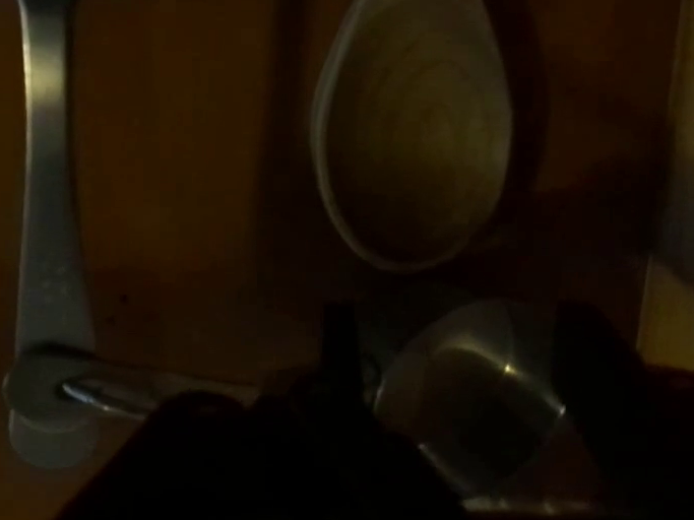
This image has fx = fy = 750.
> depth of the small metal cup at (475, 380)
21.5 cm
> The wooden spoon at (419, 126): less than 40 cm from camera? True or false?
True
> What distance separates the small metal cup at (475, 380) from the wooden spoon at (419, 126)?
7.4 cm
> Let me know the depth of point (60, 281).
14.6 cm
